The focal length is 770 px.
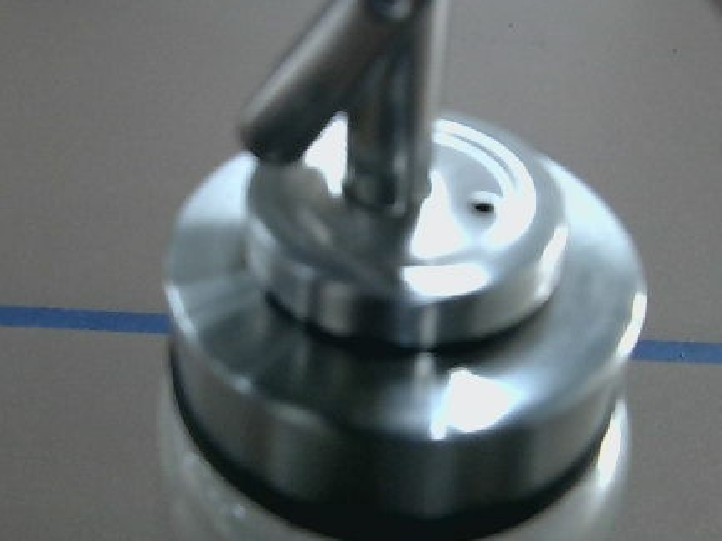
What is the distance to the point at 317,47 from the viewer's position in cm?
6.6

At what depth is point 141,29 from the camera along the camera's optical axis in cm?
46.4

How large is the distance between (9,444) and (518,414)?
0.225m

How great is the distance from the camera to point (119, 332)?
0.288 m

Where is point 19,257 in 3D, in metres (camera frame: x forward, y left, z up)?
(0.315, 0.140, 0.006)

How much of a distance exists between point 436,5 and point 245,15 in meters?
0.446

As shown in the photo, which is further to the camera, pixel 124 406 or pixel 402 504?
pixel 124 406

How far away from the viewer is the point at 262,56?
44.6cm

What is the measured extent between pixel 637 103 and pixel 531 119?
0.210 ft

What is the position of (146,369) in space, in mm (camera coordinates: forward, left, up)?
(276, 77, -35)

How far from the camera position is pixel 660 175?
0.377 metres

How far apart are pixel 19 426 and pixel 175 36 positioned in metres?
0.279

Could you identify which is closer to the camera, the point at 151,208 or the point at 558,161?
the point at 151,208

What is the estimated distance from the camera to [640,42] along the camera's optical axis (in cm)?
47.8

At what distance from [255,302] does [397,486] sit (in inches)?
0.91

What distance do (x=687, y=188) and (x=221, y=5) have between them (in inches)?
11.88

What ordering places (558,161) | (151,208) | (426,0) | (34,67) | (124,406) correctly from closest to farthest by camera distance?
(426,0)
(124,406)
(151,208)
(558,161)
(34,67)

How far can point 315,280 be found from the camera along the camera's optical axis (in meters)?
0.073

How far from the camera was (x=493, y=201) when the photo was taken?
80mm

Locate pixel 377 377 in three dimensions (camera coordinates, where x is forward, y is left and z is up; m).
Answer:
(0.074, -0.002, -0.010)

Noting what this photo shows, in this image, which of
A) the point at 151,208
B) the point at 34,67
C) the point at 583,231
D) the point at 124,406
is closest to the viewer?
the point at 583,231

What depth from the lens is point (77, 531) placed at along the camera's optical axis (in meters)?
0.230

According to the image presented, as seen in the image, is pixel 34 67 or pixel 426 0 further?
pixel 34 67
